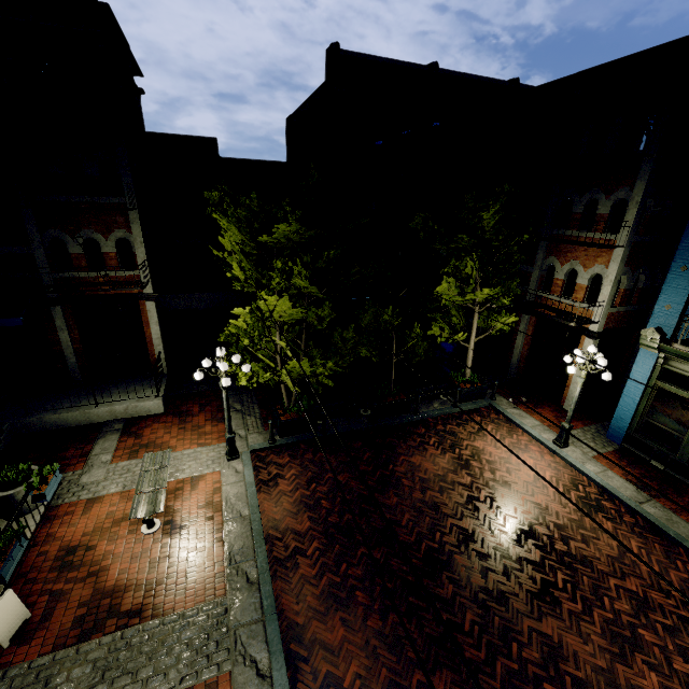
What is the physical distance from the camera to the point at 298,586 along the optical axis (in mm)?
7359

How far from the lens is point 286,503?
9352 mm

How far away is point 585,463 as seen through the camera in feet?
36.1

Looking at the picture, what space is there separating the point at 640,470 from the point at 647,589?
14.5ft

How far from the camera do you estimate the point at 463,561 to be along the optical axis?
26.2ft

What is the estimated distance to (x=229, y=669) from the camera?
5914mm

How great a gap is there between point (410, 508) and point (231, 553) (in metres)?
4.61

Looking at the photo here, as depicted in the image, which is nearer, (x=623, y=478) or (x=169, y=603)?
(x=169, y=603)

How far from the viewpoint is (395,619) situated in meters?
6.83

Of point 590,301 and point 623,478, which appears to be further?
point 590,301

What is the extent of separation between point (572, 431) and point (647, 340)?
3.96 metres

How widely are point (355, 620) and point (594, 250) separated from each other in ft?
45.0

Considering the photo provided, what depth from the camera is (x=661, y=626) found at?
689cm

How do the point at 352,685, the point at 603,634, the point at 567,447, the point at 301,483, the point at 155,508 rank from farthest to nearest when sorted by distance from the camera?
the point at 567,447 > the point at 301,483 > the point at 155,508 > the point at 603,634 > the point at 352,685

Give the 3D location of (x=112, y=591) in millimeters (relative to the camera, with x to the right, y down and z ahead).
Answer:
(-4738, 5046, 7035)

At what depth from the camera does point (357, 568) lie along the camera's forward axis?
7750 millimetres

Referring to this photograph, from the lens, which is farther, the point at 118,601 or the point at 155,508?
the point at 155,508

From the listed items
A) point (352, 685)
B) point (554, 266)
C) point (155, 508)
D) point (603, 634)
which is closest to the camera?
point (352, 685)

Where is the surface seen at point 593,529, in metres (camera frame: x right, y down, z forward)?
(6.45, 4.78, 8.92)

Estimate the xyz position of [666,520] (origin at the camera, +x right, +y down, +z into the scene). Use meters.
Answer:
(8.50, 4.64, 9.08)

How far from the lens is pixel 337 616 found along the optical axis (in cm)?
685

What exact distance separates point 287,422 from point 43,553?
647 cm

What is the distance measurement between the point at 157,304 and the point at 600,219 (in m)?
17.9
